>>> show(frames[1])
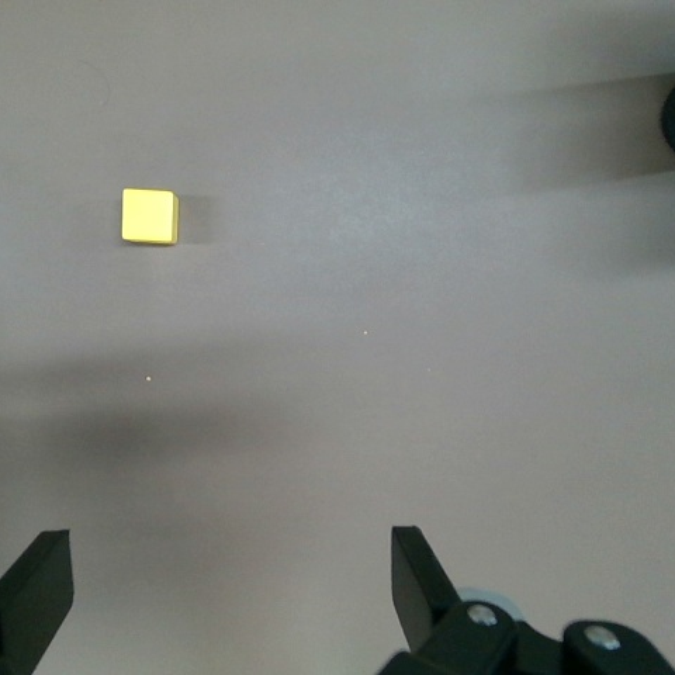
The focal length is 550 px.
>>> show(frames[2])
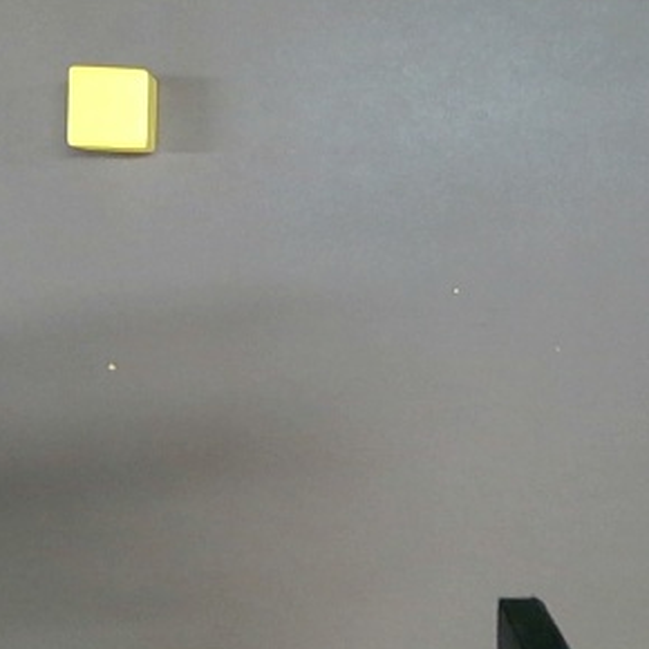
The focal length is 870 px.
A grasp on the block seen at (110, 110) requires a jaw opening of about 5.7 centimeters.
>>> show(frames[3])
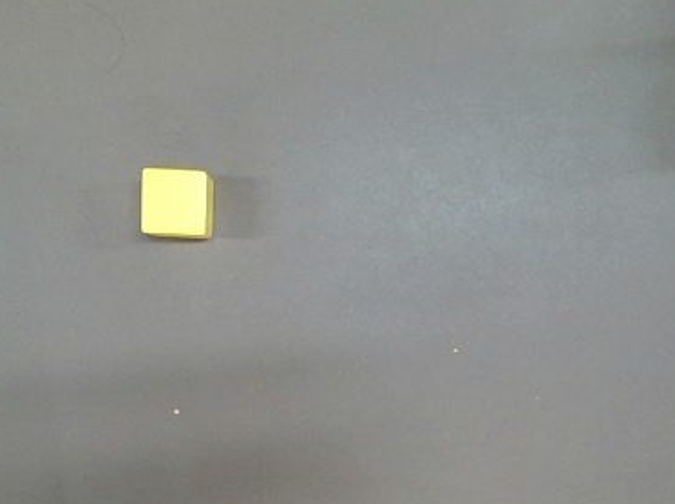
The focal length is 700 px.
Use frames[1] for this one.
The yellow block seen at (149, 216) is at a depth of 54.0 centimeters.
